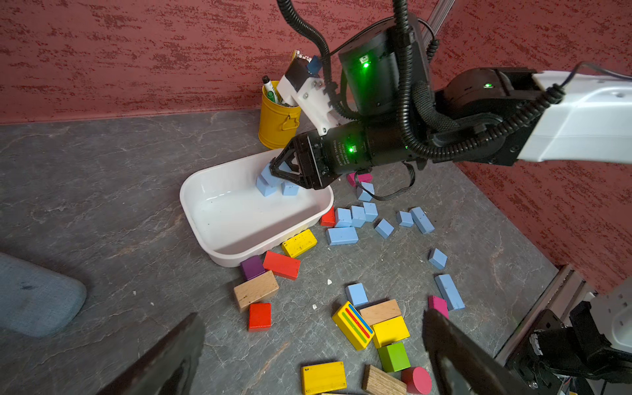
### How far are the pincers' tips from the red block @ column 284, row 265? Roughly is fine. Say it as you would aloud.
two hundred eighty-eight millimetres

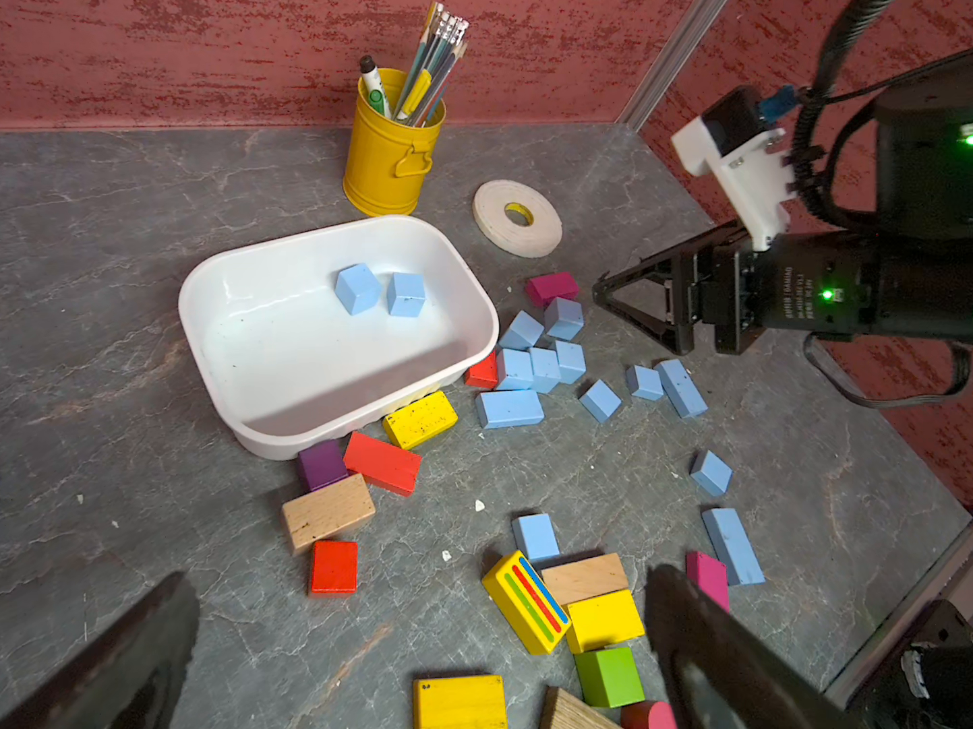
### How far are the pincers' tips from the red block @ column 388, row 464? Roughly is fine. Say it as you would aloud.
two hundred seventy-two millimetres

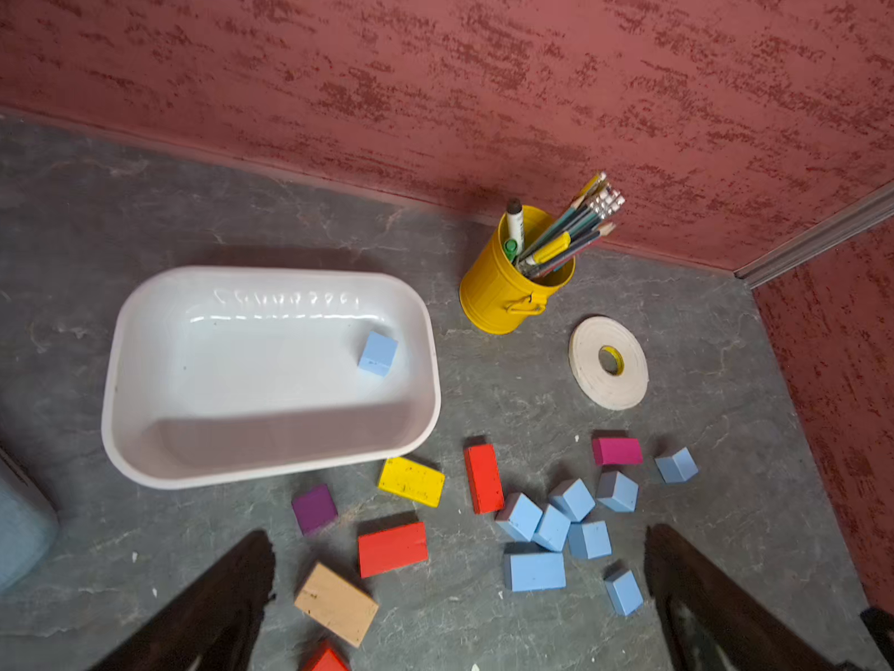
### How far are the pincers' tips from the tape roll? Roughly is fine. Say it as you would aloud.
four hundred fifty millimetres

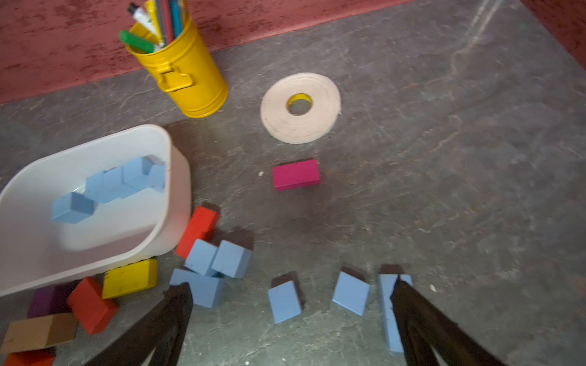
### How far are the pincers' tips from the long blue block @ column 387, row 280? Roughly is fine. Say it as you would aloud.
one hundred fifty-four millimetres

